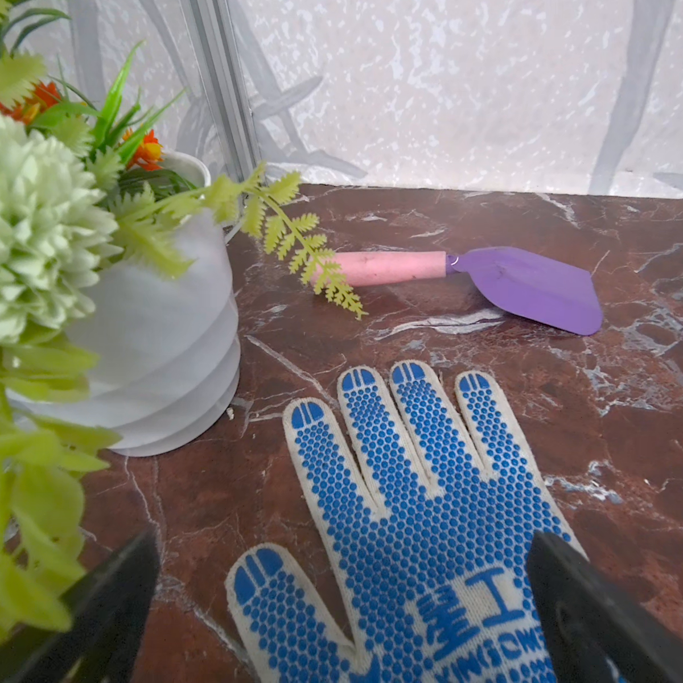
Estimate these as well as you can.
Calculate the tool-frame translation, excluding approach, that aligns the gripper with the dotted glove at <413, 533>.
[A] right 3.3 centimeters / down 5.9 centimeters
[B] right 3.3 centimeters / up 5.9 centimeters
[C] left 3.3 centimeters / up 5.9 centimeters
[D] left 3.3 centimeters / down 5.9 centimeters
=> A
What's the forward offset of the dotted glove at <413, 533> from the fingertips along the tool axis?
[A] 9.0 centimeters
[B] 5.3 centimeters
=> B
